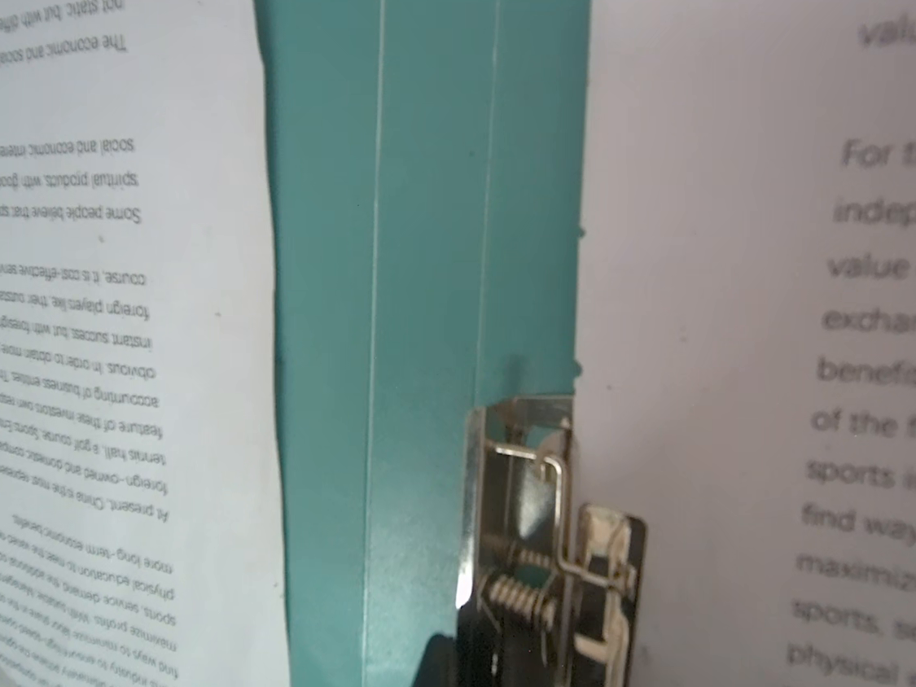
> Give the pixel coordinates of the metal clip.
(555, 549)
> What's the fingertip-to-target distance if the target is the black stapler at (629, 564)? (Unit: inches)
no black stapler in view
